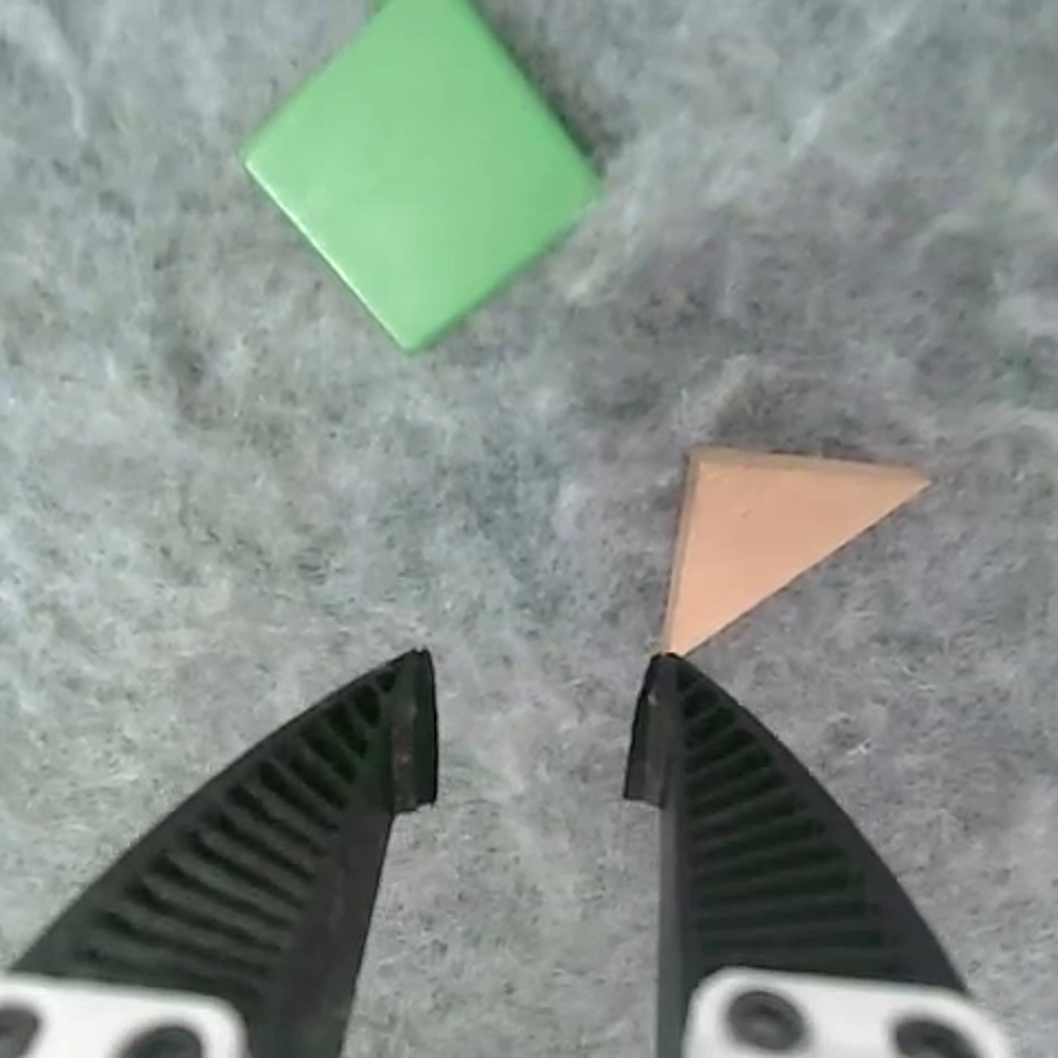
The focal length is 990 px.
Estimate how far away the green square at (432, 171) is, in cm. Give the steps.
Real size ≈ 3.5 cm
Edge pixels: (333, 58), (519, 270)
Size in pixels = √((519 − 333)² + (270 − 58)²) = 282 px
Distance = focal length × real size / size in pixels = 990 × 3.5 / 282 = 12.3 cm
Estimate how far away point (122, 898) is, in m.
0.085
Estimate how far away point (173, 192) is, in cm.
14.1
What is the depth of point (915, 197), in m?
0.141
